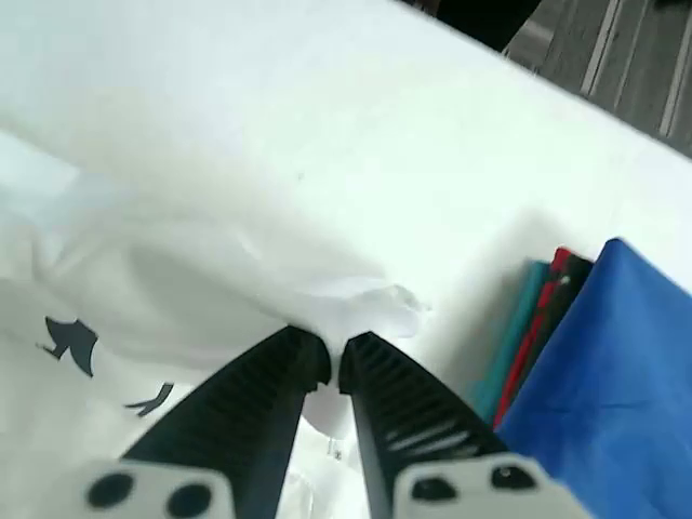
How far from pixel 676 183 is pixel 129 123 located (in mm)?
357

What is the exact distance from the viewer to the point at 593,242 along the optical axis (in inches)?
12.39

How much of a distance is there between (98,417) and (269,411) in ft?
0.593

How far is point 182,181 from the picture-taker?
27.4cm

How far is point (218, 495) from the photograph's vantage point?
0.241 feet

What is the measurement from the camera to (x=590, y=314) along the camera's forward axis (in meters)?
0.231

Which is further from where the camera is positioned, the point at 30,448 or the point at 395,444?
the point at 30,448

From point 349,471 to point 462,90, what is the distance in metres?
0.246

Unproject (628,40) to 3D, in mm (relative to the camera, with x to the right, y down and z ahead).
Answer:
(750, -607, 1351)

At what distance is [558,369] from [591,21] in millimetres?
1438

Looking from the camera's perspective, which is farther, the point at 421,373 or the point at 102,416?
the point at 102,416

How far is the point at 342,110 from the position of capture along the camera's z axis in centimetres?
30.4

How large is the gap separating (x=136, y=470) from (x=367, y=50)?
29.9 cm

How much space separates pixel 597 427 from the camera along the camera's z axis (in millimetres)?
202

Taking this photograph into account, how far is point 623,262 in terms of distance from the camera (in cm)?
24.7

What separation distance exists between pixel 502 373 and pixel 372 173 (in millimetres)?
138

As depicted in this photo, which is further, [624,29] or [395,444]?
[624,29]

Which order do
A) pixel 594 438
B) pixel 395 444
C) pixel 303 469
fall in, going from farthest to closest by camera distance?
pixel 303 469 > pixel 594 438 > pixel 395 444

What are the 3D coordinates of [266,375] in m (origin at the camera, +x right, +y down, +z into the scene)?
(-0.020, 0.026, 0.108)

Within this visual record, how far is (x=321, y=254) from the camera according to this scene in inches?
10.96

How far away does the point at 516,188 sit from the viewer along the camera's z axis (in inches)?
12.35

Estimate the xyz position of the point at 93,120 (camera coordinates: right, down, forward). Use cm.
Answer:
(-14.7, -7.8, 27.3)

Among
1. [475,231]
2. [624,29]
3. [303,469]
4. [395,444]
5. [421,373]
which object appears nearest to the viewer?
[395,444]
